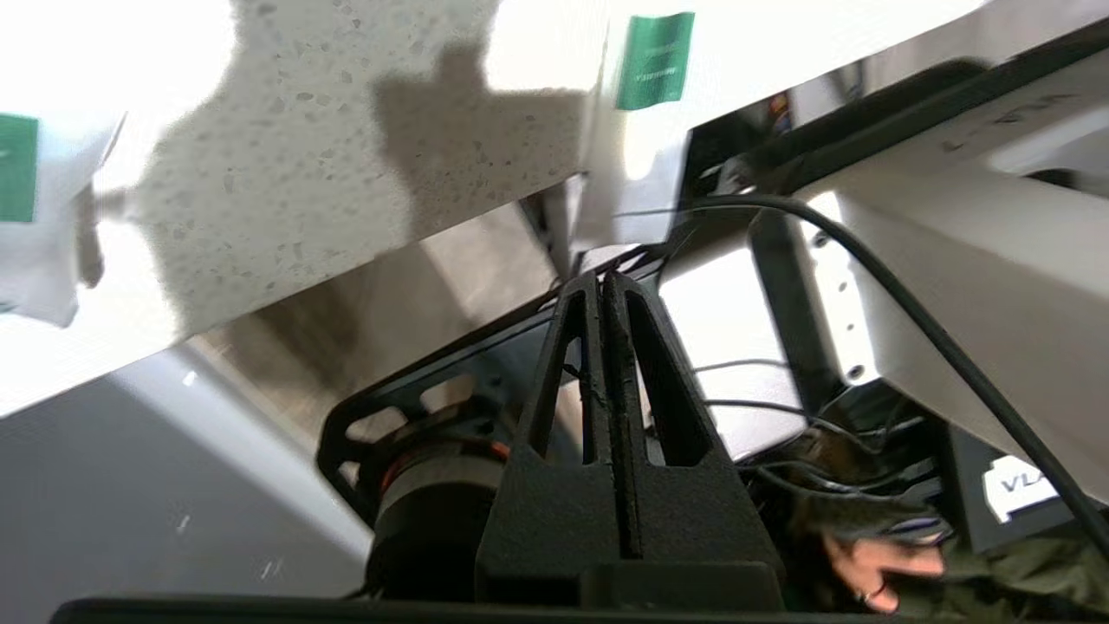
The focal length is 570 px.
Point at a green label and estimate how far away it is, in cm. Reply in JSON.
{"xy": [656, 53], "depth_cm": 18.5}
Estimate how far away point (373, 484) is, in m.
0.333
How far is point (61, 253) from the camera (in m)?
0.166
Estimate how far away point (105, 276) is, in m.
0.205
